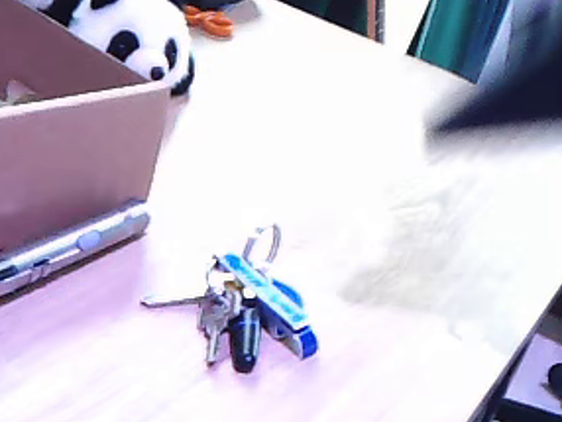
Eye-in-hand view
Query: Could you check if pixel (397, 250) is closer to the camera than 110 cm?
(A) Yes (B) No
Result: A
